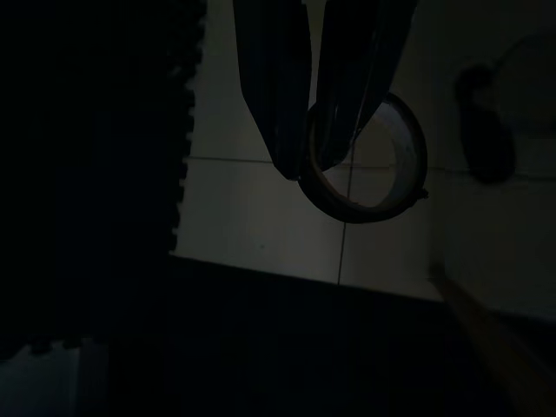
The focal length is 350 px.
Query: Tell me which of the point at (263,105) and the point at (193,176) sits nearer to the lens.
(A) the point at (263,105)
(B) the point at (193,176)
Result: (A) the point at (263,105)
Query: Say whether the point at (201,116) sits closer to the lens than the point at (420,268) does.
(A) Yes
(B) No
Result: (B) No
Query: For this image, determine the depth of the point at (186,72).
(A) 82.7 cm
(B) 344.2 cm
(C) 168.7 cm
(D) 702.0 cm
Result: (A) 82.7 cm
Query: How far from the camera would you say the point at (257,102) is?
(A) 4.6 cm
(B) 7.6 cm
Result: (B) 7.6 cm
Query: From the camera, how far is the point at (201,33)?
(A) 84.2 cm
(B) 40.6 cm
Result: (A) 84.2 cm
